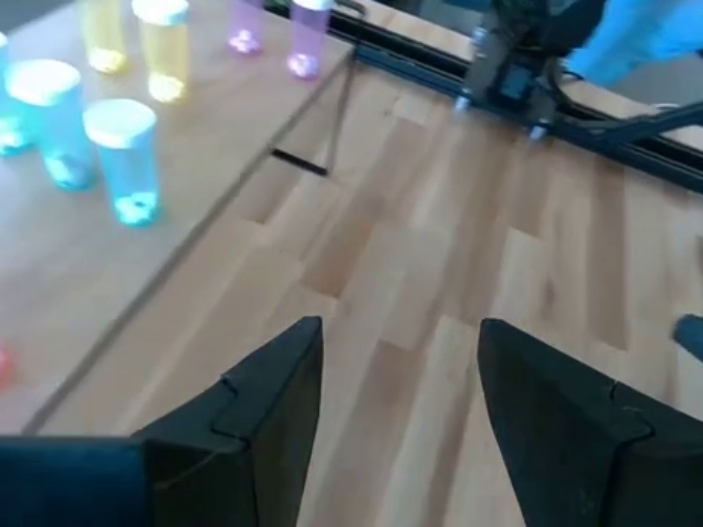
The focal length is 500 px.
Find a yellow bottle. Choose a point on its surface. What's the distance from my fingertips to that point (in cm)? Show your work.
Where the fingertips would meet: pixel (411, 342), depth: about 11.0 cm
Yellow bottle: pixel (159, 8), depth: about 27.5 cm
Forward = object depth - fingertip depth = 27.5 - 11.0 = 16.5 cm
Right of the fingertips: about -12.5 cm
Down from the fingertips: about -15.8 cm
Total distance = sqrt(forward^2 + right^2 + down^2) = sqrt(16.5^2 + (-12.5)^2 + (-15.8)^2) = 26.0 cm
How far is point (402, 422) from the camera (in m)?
0.370
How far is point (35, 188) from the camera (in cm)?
25.3
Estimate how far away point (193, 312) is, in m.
0.390
